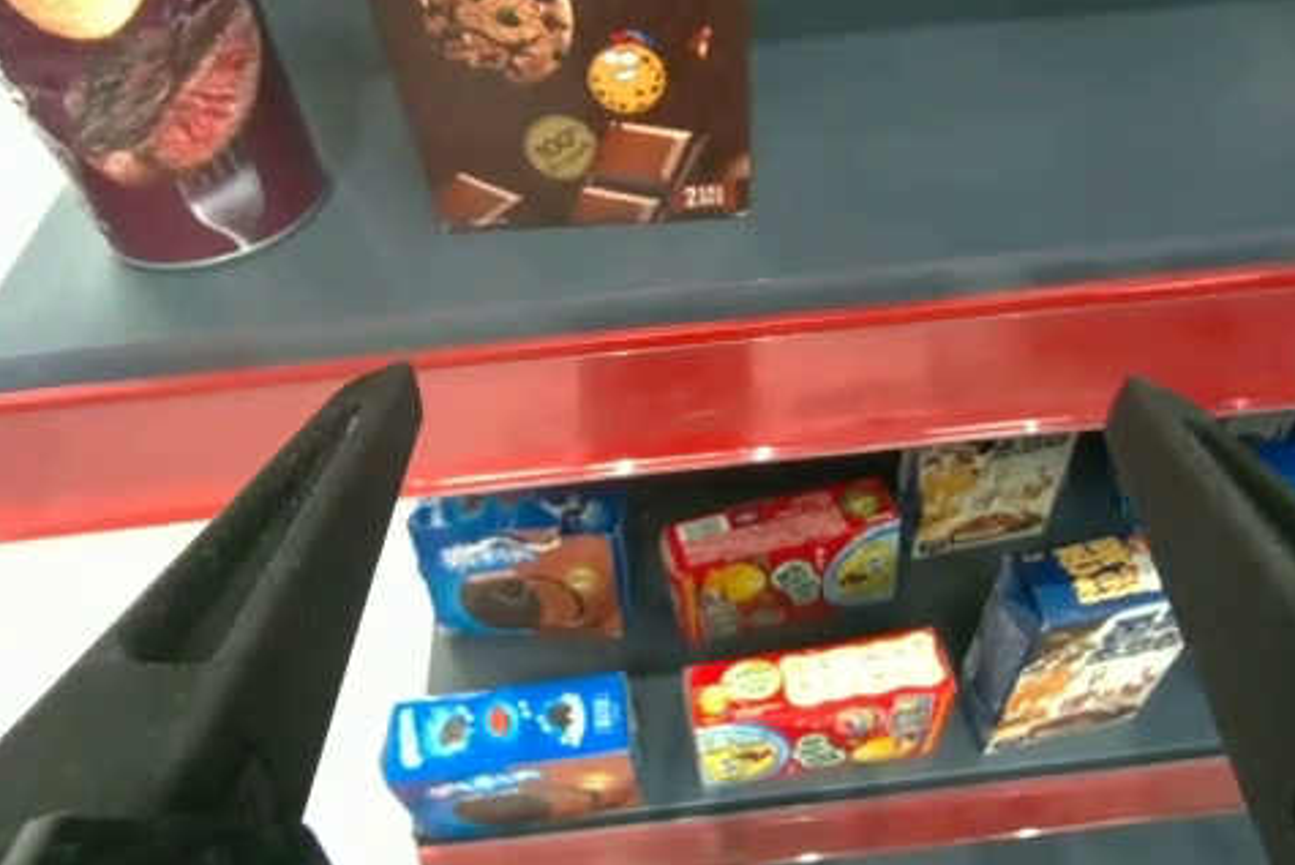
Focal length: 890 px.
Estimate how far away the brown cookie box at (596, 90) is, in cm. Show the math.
Actual size ≈ 8.6 cm
Endpoints: (399, 90), (748, 90)
Size in pixels = 748 − 399 = 349 px
Distance = focal length × actual size ÷ size in pixels = 890 × 8.6 ÷ 349 = 21.9 cm
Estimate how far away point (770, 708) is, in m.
0.474
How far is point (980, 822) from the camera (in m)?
0.557
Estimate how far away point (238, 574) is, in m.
0.089
